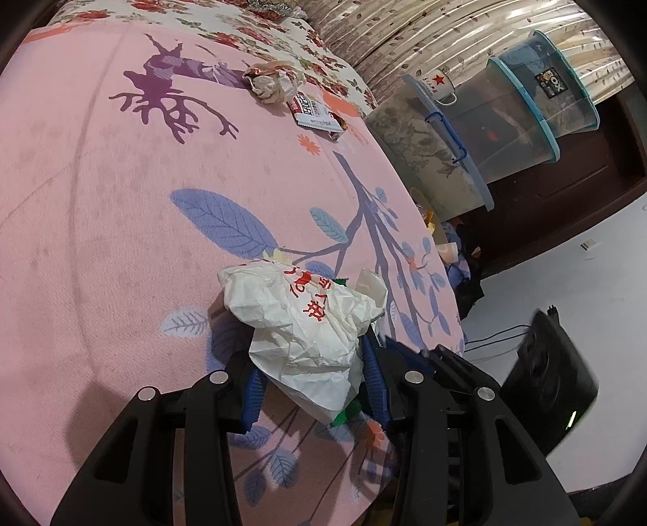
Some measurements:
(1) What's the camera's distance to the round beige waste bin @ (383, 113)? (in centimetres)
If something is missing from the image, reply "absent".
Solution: absent
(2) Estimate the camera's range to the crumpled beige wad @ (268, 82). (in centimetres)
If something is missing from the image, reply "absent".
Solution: 20.8 cm
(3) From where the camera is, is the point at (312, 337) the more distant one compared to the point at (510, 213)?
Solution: no
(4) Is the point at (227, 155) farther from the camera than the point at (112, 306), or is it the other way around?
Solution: the point at (227, 155)
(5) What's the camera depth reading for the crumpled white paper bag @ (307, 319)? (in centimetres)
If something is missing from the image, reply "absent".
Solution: 9.0 cm
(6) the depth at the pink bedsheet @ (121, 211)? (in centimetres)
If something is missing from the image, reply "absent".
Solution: 9.1 cm
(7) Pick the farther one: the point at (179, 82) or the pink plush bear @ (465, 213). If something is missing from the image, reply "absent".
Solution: absent
